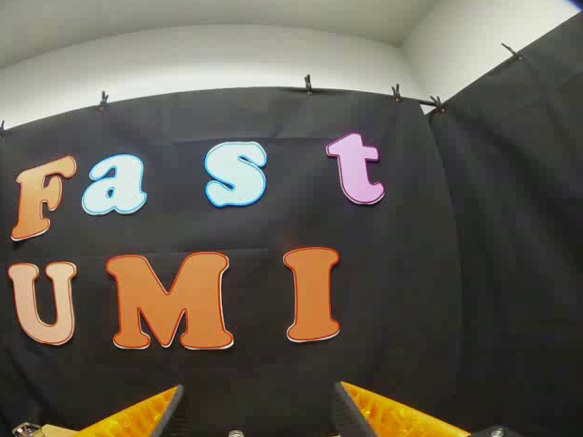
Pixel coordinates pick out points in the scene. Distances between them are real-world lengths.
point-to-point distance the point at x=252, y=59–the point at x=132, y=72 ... 63 cm
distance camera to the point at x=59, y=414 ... 52 cm
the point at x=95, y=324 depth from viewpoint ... 66 cm
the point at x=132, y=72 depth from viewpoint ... 124 cm
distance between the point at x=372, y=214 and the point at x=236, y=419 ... 81 cm
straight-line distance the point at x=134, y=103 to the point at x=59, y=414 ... 126 cm
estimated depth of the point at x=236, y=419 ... 66 cm
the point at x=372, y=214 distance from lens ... 93 cm
